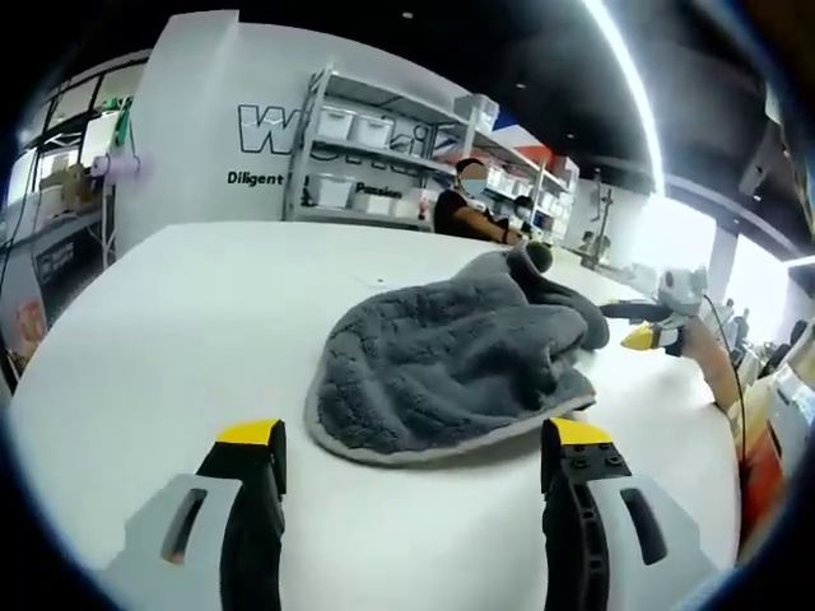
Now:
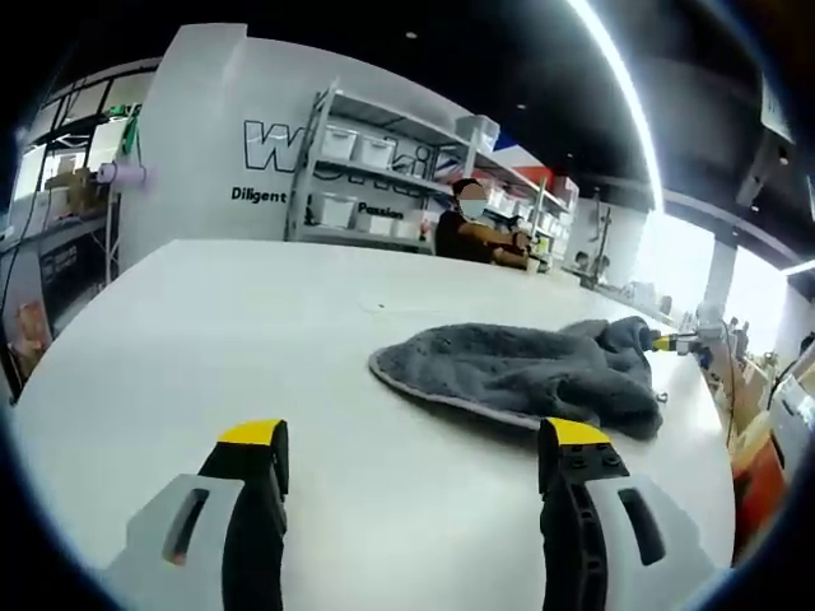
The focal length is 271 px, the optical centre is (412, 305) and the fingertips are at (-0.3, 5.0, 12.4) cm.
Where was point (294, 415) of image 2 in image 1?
[290, 402]
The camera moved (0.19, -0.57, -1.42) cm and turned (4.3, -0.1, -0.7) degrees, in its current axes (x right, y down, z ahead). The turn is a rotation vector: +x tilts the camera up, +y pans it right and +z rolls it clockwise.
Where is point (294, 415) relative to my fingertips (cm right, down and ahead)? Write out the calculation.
Match in image 1: (290, 402)
Lens distortion: too large to triangulate
Depth ≈ 17.0 cm
Right of the camera ≈ -8.5 cm
Down from the camera ≈ 7.9 cm
Offset = (right, down, depth) - fingertips = (-8.5, 7.9, 17.0) - (-0.3, 5.0, 12.4) = (-8.2, 2.9, 4.6) cm
Would closing now pinch that exact spot? no
